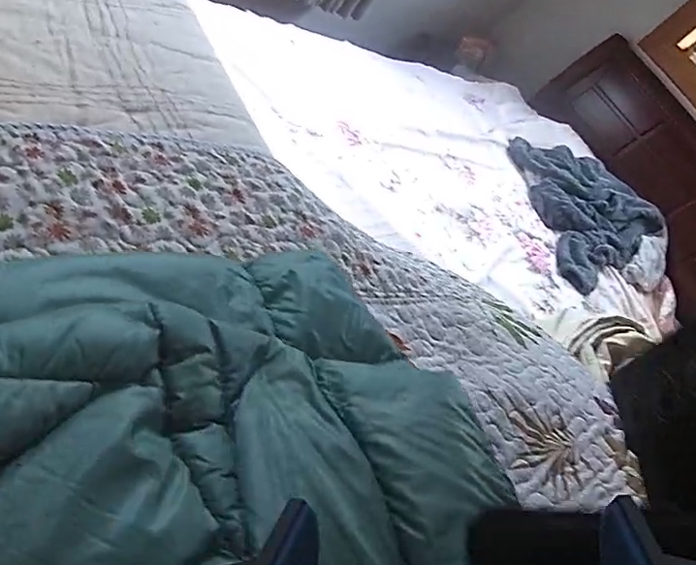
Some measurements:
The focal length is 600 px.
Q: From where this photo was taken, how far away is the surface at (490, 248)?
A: Roughly 1.44 m.
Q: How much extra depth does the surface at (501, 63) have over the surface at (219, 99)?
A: Roughly 2.29 m.
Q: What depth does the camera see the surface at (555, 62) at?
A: Roughly 2.61 m.
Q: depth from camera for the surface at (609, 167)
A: Roughly 2.36 m.
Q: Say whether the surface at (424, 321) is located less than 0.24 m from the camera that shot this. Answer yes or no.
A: No.
